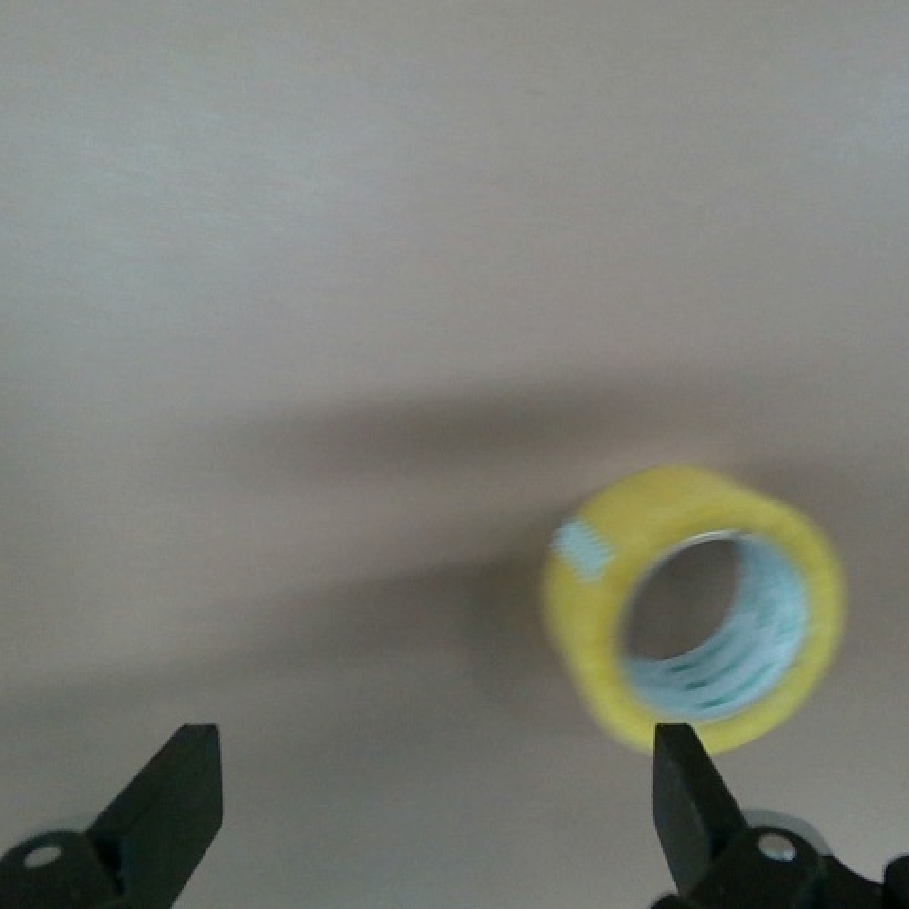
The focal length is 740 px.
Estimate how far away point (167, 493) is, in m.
0.284
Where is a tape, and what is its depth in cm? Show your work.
Position in the image: (771, 652)
Edge pixels: (568, 671), (824, 539)
Apparent size = sqrt((824 - 568)**2 + (671 - 539)**2) = 288 px
Real size ~ 11.1 cm
Depth = focal length * real size / apparent size = 740 * 11.1 / 288 = 28.5 cm
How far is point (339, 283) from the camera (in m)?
0.280
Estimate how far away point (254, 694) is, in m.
0.308
